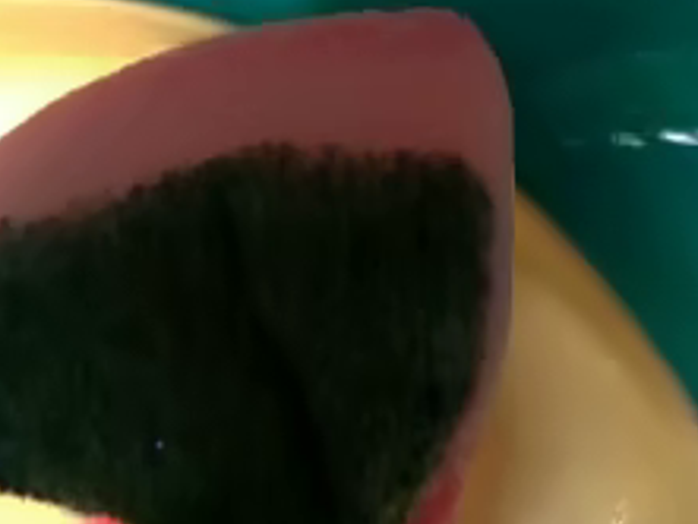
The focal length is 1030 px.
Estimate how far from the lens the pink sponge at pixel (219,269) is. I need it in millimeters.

I'd say 72 millimeters.

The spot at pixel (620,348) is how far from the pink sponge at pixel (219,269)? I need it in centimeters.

Roughly 7.7 centimeters.

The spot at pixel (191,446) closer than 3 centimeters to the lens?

No.

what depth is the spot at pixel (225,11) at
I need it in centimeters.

13.7 centimeters from the camera.

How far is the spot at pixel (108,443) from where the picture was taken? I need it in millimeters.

The camera is 73 millimeters from the spot at pixel (108,443).

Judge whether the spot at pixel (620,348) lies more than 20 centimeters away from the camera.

No.

